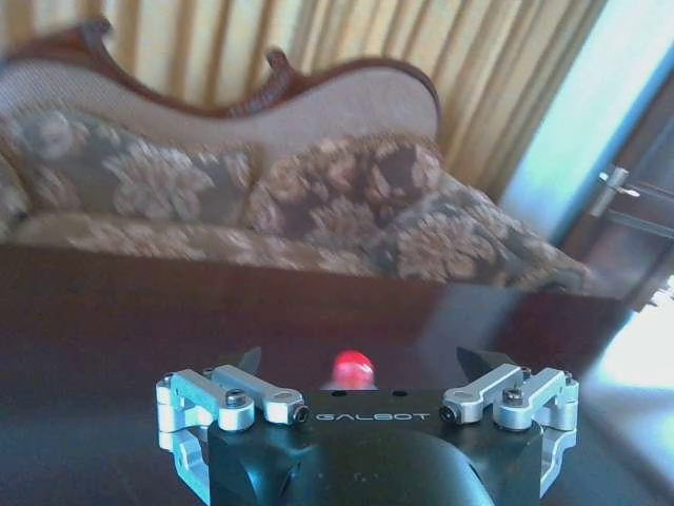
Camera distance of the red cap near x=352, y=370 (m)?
Its depth is about 0.36 m.
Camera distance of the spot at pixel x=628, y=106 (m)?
Its depth is about 1.86 m.
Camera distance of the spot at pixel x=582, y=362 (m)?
Its depth is about 0.60 m.
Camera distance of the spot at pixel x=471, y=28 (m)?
Its depth is about 2.26 m.
